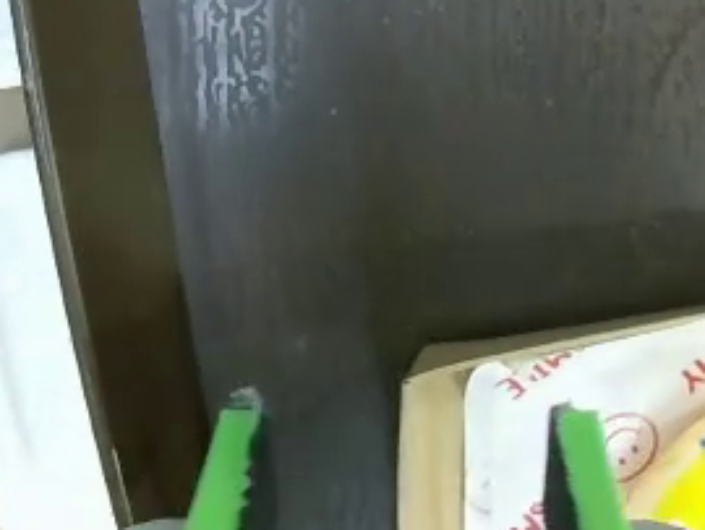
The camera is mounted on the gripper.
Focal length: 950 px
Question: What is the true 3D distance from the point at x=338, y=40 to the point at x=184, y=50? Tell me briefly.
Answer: I'd say 29 millimetres.

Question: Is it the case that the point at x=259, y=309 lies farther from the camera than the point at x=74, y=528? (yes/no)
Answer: no

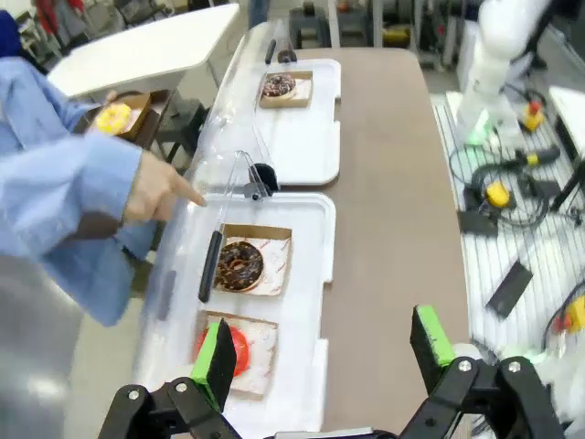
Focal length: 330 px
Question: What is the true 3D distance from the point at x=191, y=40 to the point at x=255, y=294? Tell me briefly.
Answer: I'd say 1116 millimetres.

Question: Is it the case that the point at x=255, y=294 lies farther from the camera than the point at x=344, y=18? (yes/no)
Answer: no

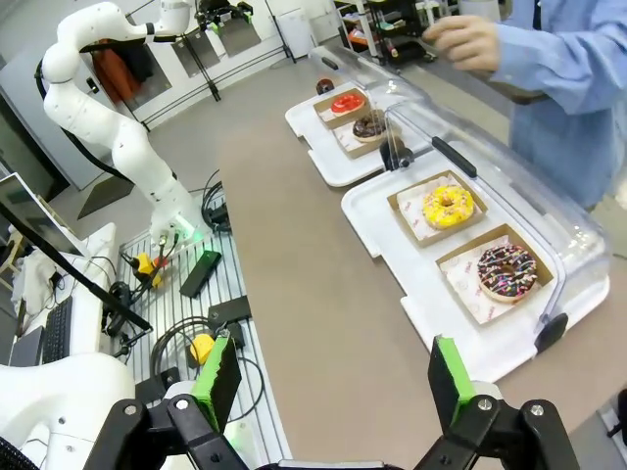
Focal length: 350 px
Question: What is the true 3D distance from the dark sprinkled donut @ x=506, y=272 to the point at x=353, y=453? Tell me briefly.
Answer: I'd say 340 millimetres.

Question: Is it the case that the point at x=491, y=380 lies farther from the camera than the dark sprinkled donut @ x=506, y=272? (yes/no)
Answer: no

